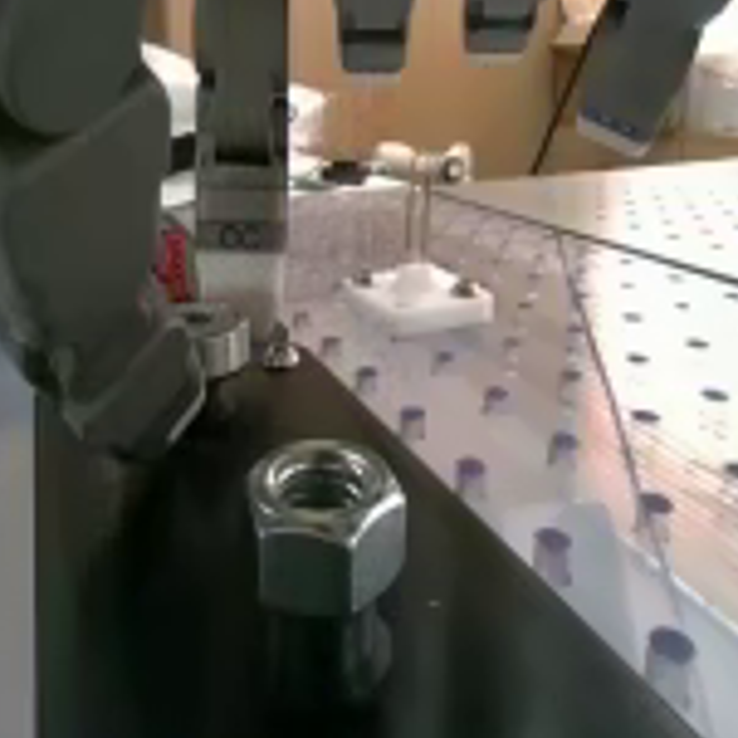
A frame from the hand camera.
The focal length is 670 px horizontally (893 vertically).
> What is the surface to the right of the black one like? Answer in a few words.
A clear sheet with holes
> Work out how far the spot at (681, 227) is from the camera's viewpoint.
36.5cm
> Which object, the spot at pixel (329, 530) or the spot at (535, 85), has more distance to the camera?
the spot at (535, 85)
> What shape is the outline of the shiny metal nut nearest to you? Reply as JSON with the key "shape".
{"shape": "hexagonal"}
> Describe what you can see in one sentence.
A shiny metal nut stands on a glossy black surface beside a clear perforated sheet, with grey gripper fingers at the left and top and a small white-based fixture behind.
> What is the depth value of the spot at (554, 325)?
22.0cm
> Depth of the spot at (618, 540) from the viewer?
12.3cm
